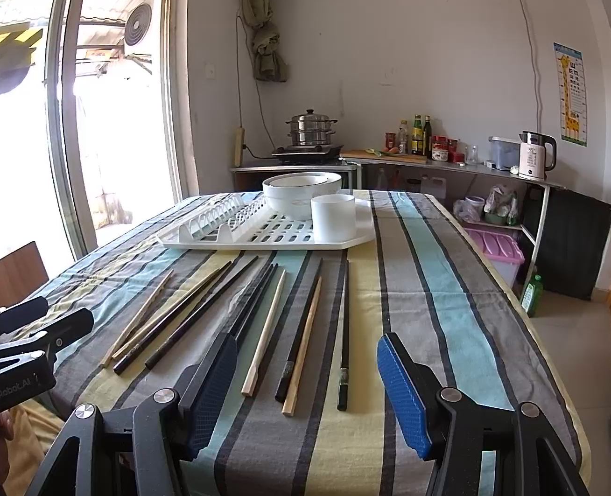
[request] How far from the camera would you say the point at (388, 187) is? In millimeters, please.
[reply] The camera is 1655 mm from the point at (388, 187).
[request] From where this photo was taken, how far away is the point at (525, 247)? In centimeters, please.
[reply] The camera is 127.8 cm from the point at (525, 247).
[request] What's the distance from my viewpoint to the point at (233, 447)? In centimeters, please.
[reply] It's 14.9 cm away.
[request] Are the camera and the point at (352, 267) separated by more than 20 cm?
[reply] Yep.
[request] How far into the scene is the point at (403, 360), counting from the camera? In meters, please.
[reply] It's 0.090 m away.
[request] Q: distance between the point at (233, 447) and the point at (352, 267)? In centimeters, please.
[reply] 27.2 cm or so.
